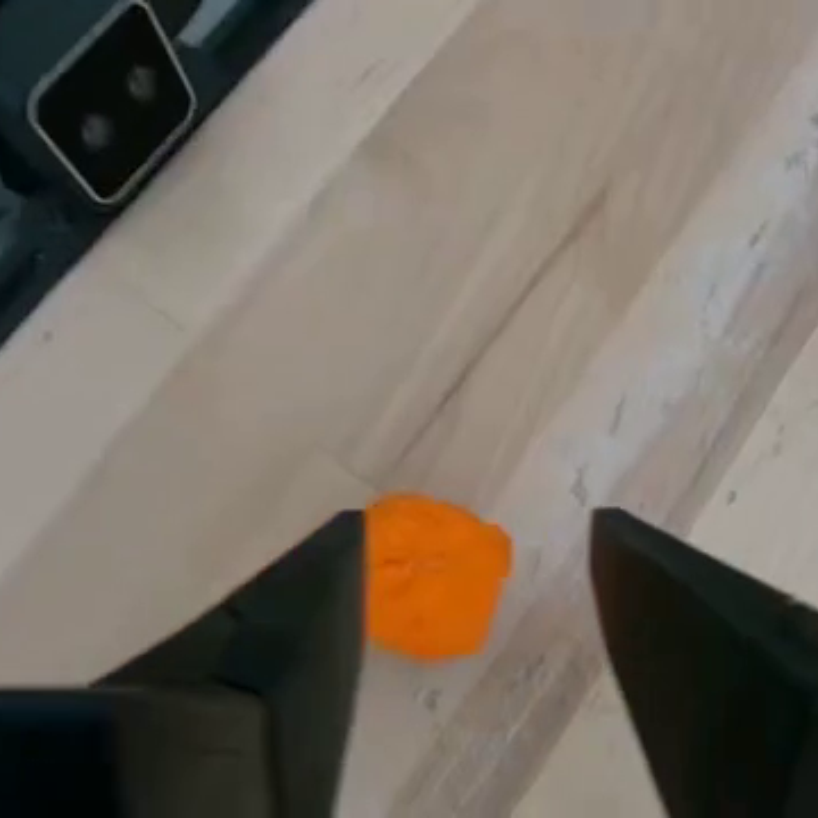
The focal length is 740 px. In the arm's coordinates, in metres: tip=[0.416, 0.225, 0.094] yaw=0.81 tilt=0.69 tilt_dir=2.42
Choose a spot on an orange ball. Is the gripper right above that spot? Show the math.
Orange ball: at (437, 578)
Where the gripper would land: (461, 583)
Offset right in the picture ≈ -0.006 m
Offset up in the picture ≈ 0.002 m
Picture right, in the arm's axes = (cos(yaw), sin(yaw)) = (cos(0.81), sin(0.81)) = (0.689, 0.724)
Picture up, in the arm's axes = (-sin(yaw), cos(yaw)) = (-0.724, 0.689)
Move = offset right · picture right + offset up · picture up = -0.006 · (0.689, 0.724) + 0.002 · (-0.724, 0.689) = (-0.006, -0.003) m
Target = tip + move = (0.416, 0.225) + (-0.006, -0.003) = (0.410, 0.222) m
Distance to move = √((-0.006)² + (-0.003)²) = 0.007 m
Lined up (within 0.02 m)? 0.007 < 0.02, so yes
